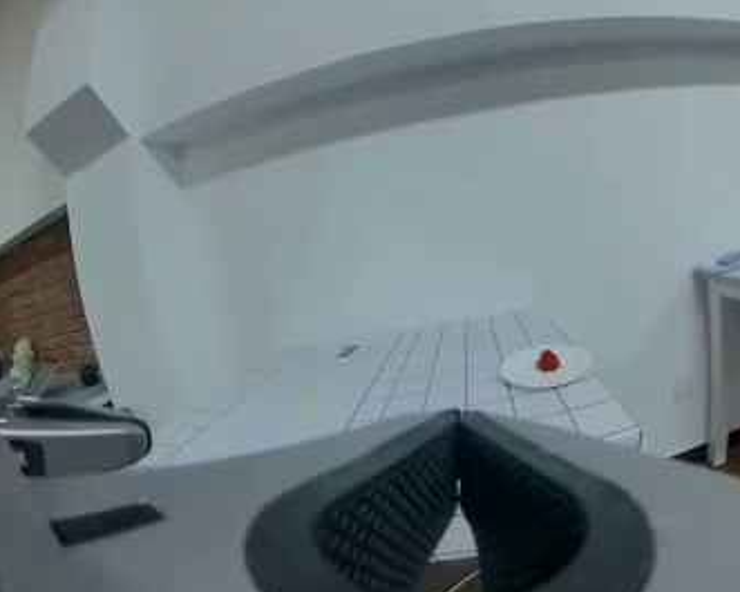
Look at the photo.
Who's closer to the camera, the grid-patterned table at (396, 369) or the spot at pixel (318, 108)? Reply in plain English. The grid-patterned table at (396, 369), I think.
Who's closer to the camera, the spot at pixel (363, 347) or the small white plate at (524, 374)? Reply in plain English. The small white plate at (524, 374), I think.
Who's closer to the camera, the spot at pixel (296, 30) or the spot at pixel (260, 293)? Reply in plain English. The spot at pixel (296, 30), I think.
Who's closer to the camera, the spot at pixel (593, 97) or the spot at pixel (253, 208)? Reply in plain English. The spot at pixel (593, 97), I think.
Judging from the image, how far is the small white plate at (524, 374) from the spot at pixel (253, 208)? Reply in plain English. ~88.3 cm
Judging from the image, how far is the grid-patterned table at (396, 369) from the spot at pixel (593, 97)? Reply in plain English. Looks like 88.4 cm.
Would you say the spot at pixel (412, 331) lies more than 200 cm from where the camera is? No
